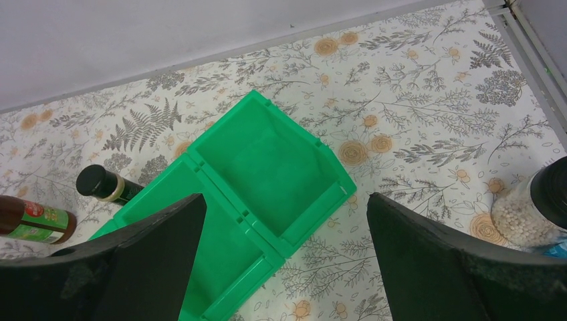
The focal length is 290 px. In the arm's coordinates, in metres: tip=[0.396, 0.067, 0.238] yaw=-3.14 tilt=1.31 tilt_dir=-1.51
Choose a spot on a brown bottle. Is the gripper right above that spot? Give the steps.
Brown bottle: at (34, 222)
Where the gripper would land: (331, 255)
Offset right in the picture ≈ -0.403 m
Offset up in the picture ≈ 0.048 m
Picture right, in the arm's axes = (cos(yaw), sin(yaw)) = (cos(-3.14), sin(-3.14)) = (-1.000, -0.002)
Picture up, in the arm's axes = (-sin(yaw), cos(yaw)) = (0.002, -1.000)
Move = offset right * picture right + offset up * picture up = -0.403 * (-1.000, -0.002) + 0.048 * (0.002, -1.000) = (0.403, -0.047) m
Target = tip + move = (0.396, 0.067) + (0.403, -0.047) = (0.799, 0.020) m
Distance to move = sqrt(0.403^2 + (-0.047)^2) = 0.406 m
Lined up (within 0.02 m)? 0.406 >= 0.02, so no
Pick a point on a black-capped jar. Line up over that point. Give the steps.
Black-capped jar: at (101, 184)
Where the gripper would land: (331, 255)
Offset right in the picture ≈ -0.263 m
Offset up in the picture ≈ 0.078 m
Picture right, in the arm's axes = (cos(yaw), sin(yaw)) = (cos(-3.14), sin(-3.14)) = (-1.000, -0.002)
Picture up, in the arm's axes = (-sin(yaw), cos(yaw)) = (0.002, -1.000)
Move = offset right * picture right + offset up * picture up = -0.263 * (-1.000, -0.002) + 0.078 * (0.002, -1.000) = (0.263, -0.077) m
Target = tip + move = (0.396, 0.067) + (0.263, -0.077) = (0.659, -0.010) m
Distance to move = sqrt(0.263^2 + (-0.077)^2) = 0.274 m
Lined up before the move (within 0.02 m)? 0.274 >= 0.02, so no
